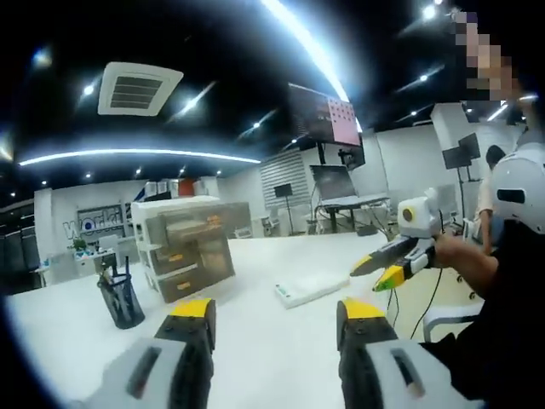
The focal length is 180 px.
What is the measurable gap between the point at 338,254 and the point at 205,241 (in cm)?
39.8

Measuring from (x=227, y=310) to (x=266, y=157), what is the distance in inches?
225.12

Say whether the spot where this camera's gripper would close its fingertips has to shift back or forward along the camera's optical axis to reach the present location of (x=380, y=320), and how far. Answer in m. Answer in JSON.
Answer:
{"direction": "back", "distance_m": 0.053}

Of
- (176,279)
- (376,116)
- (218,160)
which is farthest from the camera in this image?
(218,160)

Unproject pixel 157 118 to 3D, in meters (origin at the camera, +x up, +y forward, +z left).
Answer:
(1.676, 2.252, 2.051)

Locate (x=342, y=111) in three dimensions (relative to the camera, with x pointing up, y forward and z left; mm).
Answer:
(709, 1004, -449)

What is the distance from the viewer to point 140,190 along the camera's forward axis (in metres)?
4.18

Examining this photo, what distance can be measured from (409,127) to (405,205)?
510.9 centimetres

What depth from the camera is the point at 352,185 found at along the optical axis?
112.2 centimetres

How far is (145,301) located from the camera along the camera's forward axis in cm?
33.4

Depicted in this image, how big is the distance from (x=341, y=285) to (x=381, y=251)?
10.8 centimetres

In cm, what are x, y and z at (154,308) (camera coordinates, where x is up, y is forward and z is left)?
(-21.0, 29.9, 27.7)

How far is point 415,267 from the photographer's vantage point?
18.9 cm

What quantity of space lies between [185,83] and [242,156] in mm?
3351

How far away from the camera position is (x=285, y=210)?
5.49 m

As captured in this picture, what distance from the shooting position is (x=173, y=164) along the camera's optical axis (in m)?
4.35

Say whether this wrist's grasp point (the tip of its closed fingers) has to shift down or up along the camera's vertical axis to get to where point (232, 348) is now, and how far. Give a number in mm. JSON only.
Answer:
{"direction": "down", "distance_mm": 130}

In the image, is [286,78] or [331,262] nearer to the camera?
[331,262]

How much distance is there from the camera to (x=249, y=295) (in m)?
0.36

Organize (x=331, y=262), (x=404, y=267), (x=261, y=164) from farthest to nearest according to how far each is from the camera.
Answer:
(x=261, y=164), (x=331, y=262), (x=404, y=267)

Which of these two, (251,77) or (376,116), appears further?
(376,116)

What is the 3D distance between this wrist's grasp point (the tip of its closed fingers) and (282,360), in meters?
0.13

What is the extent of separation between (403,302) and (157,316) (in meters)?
1.66

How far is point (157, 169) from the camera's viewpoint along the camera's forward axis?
4.18m

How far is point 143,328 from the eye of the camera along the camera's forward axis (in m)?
0.22

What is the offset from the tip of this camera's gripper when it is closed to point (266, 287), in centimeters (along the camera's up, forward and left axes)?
(-11.4, 26.7, 2.1)

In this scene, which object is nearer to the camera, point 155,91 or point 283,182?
point 155,91
